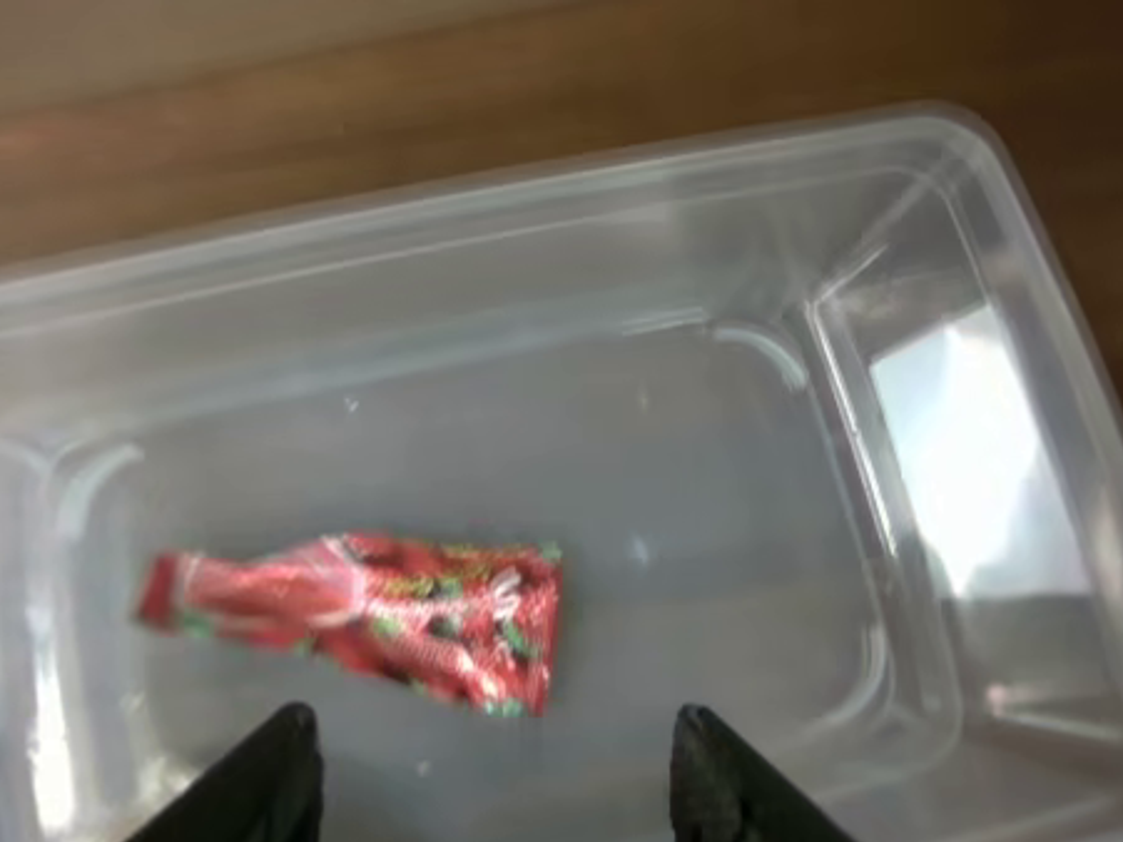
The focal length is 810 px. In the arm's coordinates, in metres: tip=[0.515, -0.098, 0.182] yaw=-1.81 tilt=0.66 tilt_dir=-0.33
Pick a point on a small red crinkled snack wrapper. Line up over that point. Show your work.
Small red crinkled snack wrapper: pixel (429, 611)
Spot straight below the gripper: (461, 674)
Offset right in the image ≈ -0.011 m
Offset up in the image ≈ 0.019 m
Image right, in the arm's axes = (cos(yaw), sin(yaw)) = (cos(-1.81), sin(-1.81)) = (-0.237, -0.972)
Image up, in the arm's axes = (-sin(yaw), cos(yaw)) = (0.972, -0.237)
Move = offset right · image right + offset up · image up = -0.011 · (-0.237, -0.972) + 0.019 · (0.972, -0.237) = (0.021, 0.006) m
Goal = tip + move = (0.515, -0.098) + (0.021, 0.006) = (0.536, -0.092) m
Distance to move = √(0.021² + 0.006²) = 0.022 m
Lined up already (within 0.02 m)? 0.022 ≥ 0.02, so no
